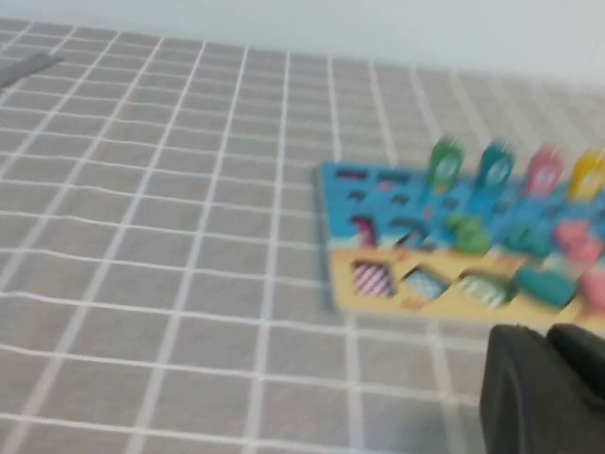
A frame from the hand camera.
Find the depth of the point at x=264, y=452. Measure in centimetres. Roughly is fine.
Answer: 27
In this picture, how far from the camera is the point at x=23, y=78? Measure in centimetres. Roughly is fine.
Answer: 57
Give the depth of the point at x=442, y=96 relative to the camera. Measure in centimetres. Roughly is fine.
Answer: 67
